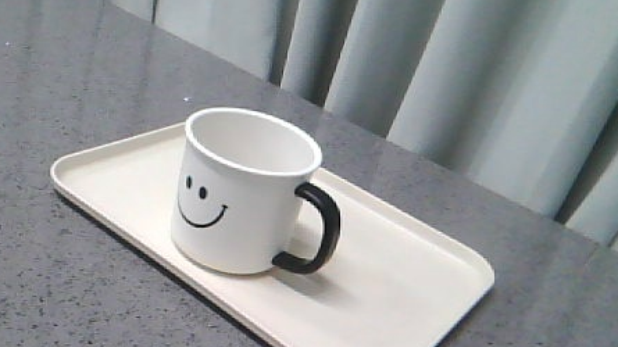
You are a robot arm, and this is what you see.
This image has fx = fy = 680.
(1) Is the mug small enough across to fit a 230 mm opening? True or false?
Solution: True.
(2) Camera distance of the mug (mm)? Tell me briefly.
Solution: The estimated depth of the mug from the camera is 436 mm.
